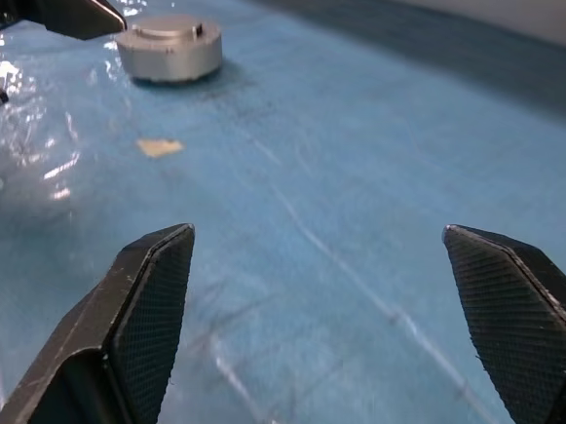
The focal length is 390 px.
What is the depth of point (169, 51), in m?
0.335
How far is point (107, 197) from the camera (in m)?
0.224
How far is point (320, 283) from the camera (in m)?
0.183
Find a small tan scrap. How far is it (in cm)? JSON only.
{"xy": [158, 146], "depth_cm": 26.7}
